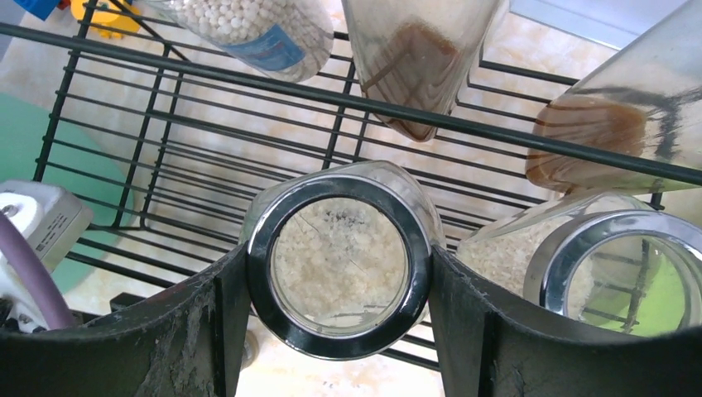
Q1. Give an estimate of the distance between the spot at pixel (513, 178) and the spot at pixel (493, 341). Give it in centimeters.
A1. About 32.3 cm.

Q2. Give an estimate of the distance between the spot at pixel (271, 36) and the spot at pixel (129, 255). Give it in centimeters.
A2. About 34.8 cm.

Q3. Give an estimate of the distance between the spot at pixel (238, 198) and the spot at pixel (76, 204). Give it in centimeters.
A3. About 21.1 cm.

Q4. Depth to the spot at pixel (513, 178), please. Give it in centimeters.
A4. Somewhere near 36.3 cm.

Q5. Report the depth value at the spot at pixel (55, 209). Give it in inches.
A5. Around 6.7 in.

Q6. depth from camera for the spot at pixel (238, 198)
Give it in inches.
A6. 15.5 in or so.

